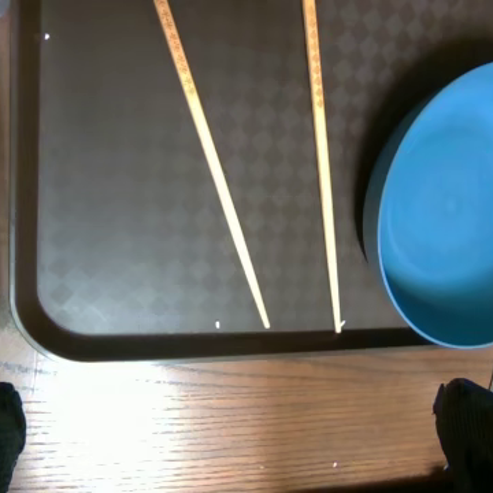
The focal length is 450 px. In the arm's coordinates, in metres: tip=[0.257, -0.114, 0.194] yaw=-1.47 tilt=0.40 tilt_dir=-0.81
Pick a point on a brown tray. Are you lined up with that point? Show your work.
Brown tray: pixel (128, 278)
Spot straight below the gripper: (124, 235)
Error right in the picture ~ 0.001 m
Error up in the picture ~ -0.028 m
Picture right, in the arm's axes = (cos(yaw), sin(yaw)) = (cos(-1.47), sin(-1.47)) = (0.101, -0.995)
Picture up, in the arm's axes = (-sin(yaw), cos(yaw)) = (0.995, 0.101)
Move = error right * picture right + error up * picture up = 0.001 * (0.101, -0.995) + (-0.028) * (0.995, 0.101) = (-0.028, -0.004) m
Goal = tip + move = (0.257, -0.114) + (-0.028, -0.004) = (0.229, -0.118) m
Length of the move = sqrt((-0.028)**2 + (-0.004)**2) = 0.028 m
Lined up (within 0.02 m)? 0.028 >= 0.02, so no
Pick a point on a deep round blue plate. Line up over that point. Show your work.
Deep round blue plate: pixel (489, 212)
Spot straight below the gripper: (124, 235)
Error right in the picture ~ 0.291 m
Error up in the picture ~ 0.007 m
Picture right, in the arm's axes = (cos(yaw), sin(yaw)) = (cos(-1.47), sin(-1.47)) = (0.101, -0.995)
Picture up, in the arm's axes = (-sin(yaw), cos(yaw)) = (0.995, 0.101)
Move = error right * picture right + error up * picture up = 0.291 * (0.101, -0.995) + 0.007 * (0.995, 0.101) = (0.036, -0.289) m
Goal = tip + move = (0.257, -0.114) + (0.036, -0.289) = (0.293, -0.403) m
Length of the move = sqrt(0.036**2 + (-0.289)**2) = 0.291 m
Lined up before moving (within 0.02 m)? 0.291 >= 0.02, so no
